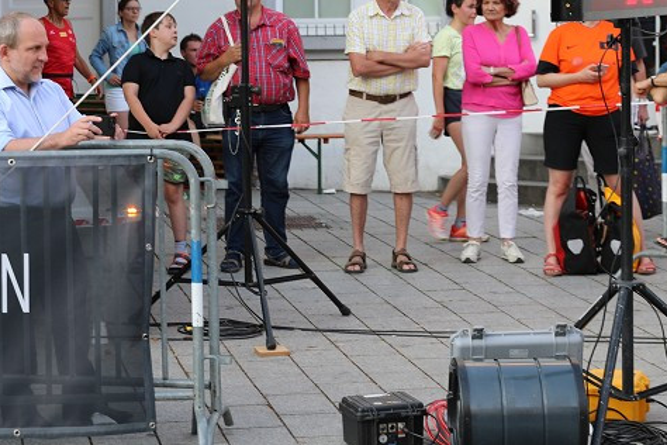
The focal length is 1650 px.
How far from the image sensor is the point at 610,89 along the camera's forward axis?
1032 cm

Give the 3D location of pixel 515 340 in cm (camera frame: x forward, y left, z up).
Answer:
(628, -68, -44)

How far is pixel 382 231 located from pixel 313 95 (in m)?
2.64

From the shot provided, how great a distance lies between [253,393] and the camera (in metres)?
7.44

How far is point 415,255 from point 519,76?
4.82ft

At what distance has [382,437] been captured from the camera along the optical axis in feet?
21.3

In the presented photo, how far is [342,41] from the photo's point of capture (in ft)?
48.3

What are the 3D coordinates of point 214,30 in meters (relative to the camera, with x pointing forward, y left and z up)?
(10.88, 0.78, 1.27)

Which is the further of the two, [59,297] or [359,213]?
[359,213]

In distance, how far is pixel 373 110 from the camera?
1055cm

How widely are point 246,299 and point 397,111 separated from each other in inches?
67.9

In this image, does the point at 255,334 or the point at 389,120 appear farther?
the point at 389,120

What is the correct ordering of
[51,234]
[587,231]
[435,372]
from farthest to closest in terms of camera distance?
1. [587,231]
2. [435,372]
3. [51,234]

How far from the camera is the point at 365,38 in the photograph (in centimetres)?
1053

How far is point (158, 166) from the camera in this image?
6.28m

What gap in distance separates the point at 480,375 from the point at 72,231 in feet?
5.32

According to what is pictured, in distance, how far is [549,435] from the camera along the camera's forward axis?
20.1ft

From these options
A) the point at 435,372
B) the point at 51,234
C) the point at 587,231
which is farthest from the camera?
the point at 587,231

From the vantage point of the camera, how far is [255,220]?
9.82 meters

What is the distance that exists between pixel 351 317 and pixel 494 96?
2292 mm

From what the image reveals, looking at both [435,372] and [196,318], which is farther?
[435,372]

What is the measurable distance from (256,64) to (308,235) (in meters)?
2.19

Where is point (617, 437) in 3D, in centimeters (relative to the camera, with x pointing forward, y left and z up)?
(667, -111, -84)
